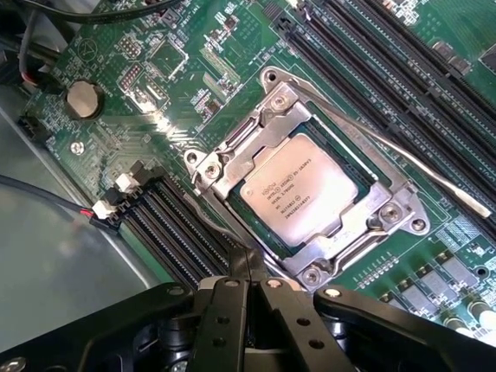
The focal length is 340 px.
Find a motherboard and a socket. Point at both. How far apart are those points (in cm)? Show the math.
Motherboard: at (202, 68), depth ≈ 17.1 cm
Socket: at (309, 203), depth ≈ 15.5 cm
Offset across the image ≈ 8.3 cm
Depth offset = 17.1 - 15.5 = 1.6 cm
Straight-line distance = √(offset across the image² + depth offset²) = √(8.3² + 1.6²) = 8.5 cm
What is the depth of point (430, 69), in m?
0.139
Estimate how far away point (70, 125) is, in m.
0.196
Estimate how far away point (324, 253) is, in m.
0.156
